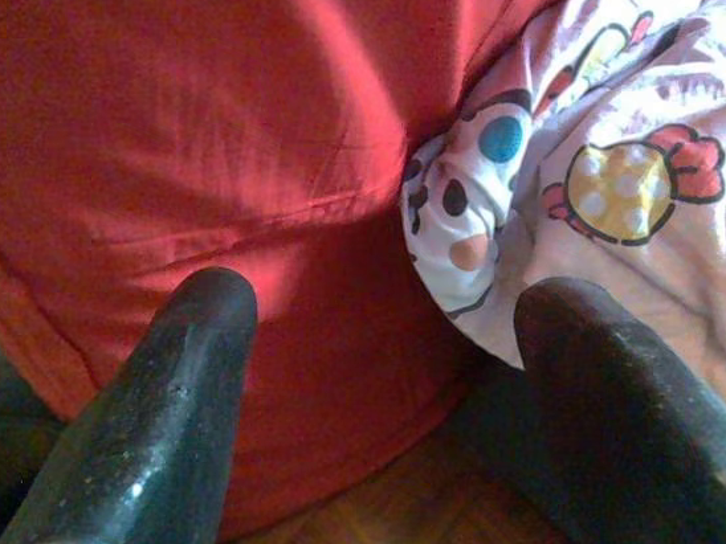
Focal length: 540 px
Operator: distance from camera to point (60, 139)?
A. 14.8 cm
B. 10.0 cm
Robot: A
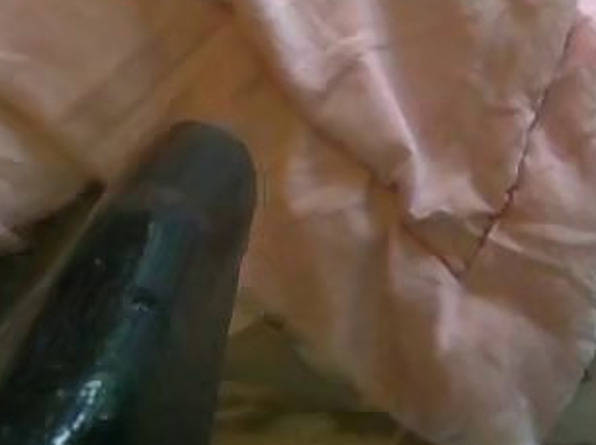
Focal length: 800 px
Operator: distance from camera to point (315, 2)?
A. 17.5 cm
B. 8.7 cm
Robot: A
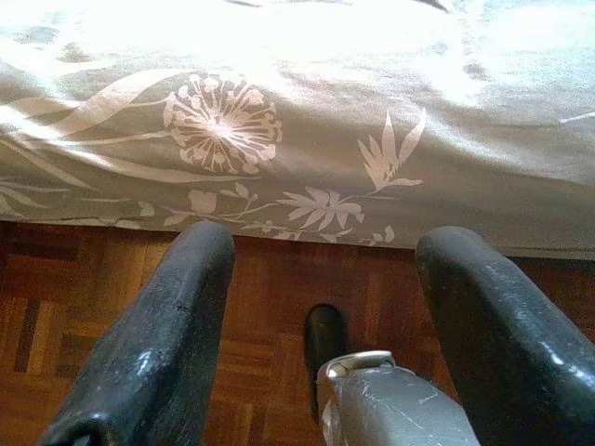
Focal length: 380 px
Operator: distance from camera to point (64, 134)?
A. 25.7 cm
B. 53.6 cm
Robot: A
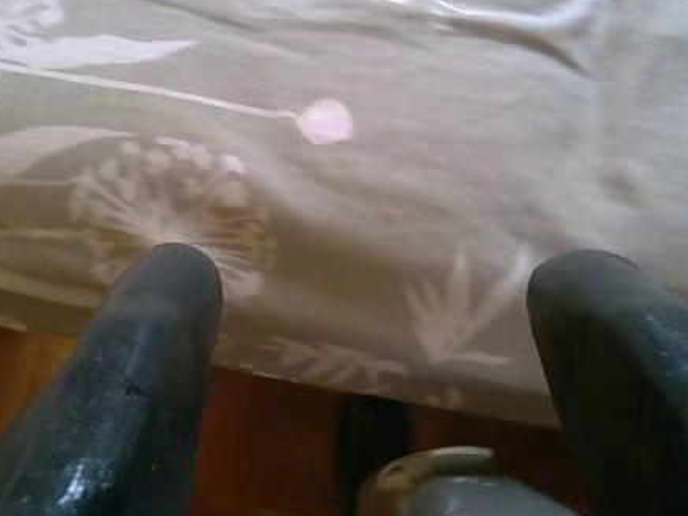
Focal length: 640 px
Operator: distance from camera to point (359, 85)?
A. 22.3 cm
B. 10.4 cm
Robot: A
